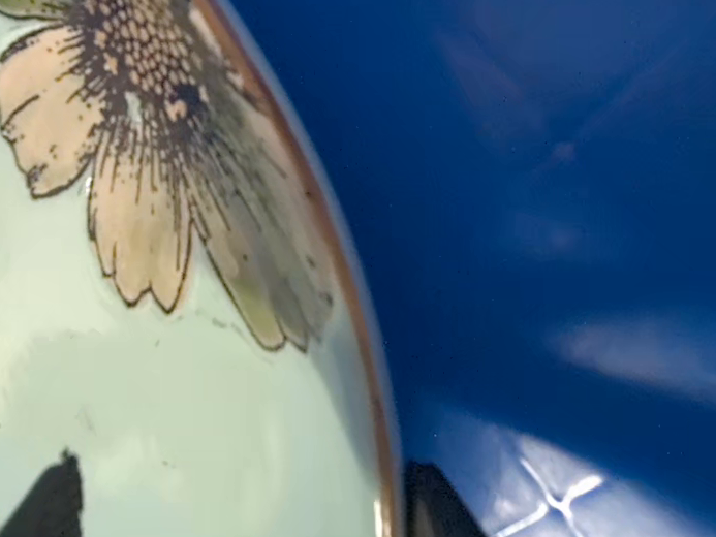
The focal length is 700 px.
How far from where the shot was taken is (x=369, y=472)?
97 millimetres

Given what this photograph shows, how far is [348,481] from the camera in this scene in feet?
0.351

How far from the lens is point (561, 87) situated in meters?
0.090

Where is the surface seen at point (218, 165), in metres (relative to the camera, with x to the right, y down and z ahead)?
(-0.021, -0.014, 0.101)

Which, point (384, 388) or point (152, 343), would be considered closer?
point (384, 388)

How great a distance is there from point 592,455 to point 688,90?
0.050 meters

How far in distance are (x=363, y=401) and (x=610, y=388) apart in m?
0.034

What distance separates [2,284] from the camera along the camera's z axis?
147 millimetres

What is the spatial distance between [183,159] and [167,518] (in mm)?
71

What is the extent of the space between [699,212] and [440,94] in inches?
1.28

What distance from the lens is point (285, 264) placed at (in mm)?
98

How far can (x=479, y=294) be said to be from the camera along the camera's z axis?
10.8 centimetres

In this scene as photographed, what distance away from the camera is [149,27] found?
96mm

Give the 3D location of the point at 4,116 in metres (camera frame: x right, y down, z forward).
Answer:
(-0.070, -0.028, 0.127)

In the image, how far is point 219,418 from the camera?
126mm

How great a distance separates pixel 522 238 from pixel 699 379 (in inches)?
0.99

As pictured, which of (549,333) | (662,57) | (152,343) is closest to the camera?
(662,57)

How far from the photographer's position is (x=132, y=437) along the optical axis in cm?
14.2

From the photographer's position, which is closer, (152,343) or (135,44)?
(135,44)

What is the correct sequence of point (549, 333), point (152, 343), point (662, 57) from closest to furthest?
point (662, 57) → point (549, 333) → point (152, 343)

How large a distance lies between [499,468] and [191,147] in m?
0.065

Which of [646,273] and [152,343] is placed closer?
[646,273]

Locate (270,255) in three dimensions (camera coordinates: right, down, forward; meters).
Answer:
(-0.013, -0.002, 0.102)
